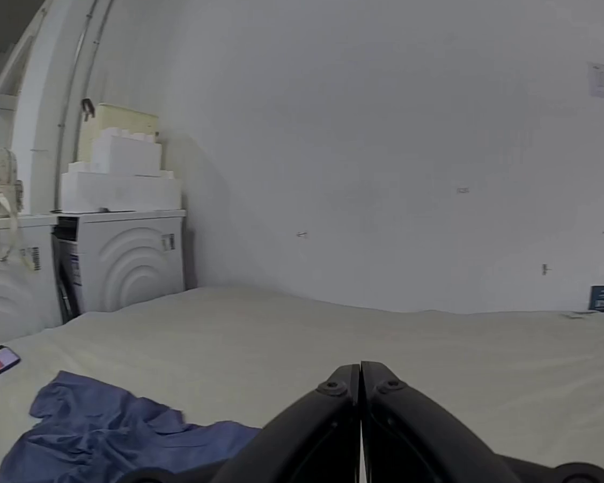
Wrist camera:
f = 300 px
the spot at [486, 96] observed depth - 0.916 m
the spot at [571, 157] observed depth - 0.794 m
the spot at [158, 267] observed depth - 1.304 m
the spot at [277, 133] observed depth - 1.298 m
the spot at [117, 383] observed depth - 0.544 m
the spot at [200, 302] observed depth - 1.126 m
